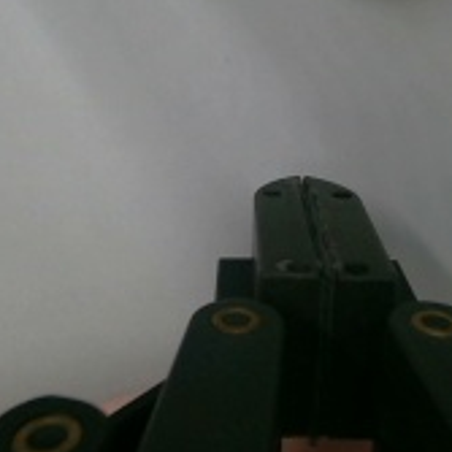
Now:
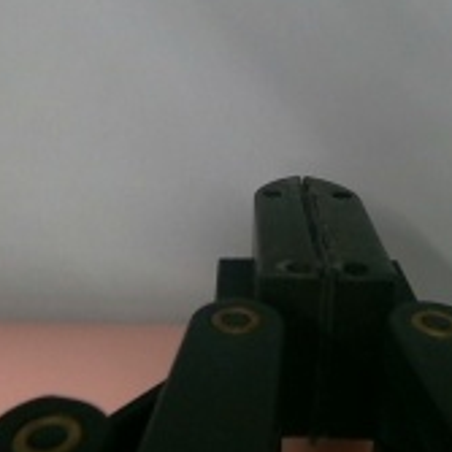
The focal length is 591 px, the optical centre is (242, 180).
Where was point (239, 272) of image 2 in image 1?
on the gripper
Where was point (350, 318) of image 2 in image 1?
on the gripper
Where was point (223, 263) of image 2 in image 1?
on the gripper
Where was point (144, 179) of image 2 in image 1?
out of view
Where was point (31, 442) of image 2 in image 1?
on the gripper
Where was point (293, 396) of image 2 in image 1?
on the gripper
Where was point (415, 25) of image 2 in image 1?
out of view
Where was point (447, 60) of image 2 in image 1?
out of view
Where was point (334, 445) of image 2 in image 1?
on the gripper
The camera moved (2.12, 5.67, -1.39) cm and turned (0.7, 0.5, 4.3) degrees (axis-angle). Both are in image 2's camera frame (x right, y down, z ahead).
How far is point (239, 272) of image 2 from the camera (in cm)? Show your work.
Match in image 1: it moves with the camera, so can't triangulate
Depth ≈ 8.7 cm
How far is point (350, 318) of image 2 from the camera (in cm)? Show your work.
Match in image 1: it moves with the camera, so can't triangulate
Depth ≈ 7.5 cm
